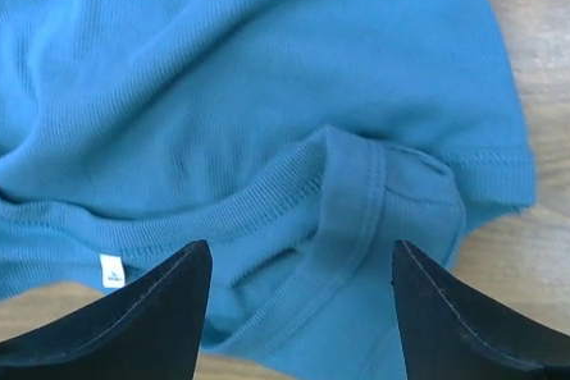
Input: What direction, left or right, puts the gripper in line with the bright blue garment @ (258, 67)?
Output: Left, that's it.
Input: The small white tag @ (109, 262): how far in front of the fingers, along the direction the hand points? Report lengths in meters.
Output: Looks like 0.043 meters.
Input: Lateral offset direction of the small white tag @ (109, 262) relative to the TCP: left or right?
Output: The answer is left.
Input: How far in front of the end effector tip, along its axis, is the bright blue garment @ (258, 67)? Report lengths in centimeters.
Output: Around 7.8 centimeters to go.
